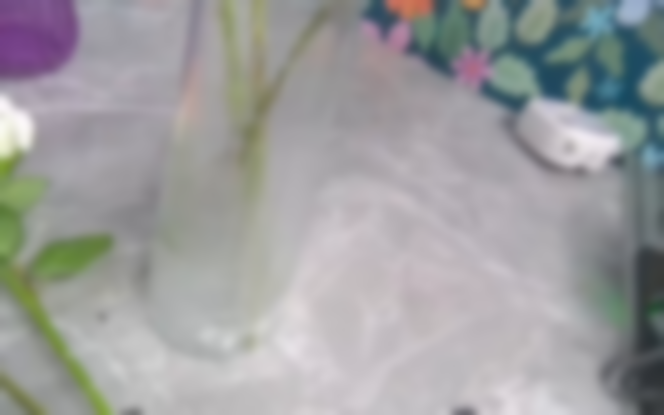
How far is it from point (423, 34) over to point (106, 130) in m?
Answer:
About 0.502 meters apart.
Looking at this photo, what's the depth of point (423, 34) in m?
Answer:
Around 0.682 meters.
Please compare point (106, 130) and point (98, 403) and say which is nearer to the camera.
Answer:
Point (98, 403) is nearer.
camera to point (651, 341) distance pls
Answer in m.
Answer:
About 0.364 meters.
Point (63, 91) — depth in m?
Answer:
0.366 meters from the camera.
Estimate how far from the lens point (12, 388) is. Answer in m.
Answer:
Depth: 0.207 meters.
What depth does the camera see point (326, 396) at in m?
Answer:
About 0.261 meters from the camera.
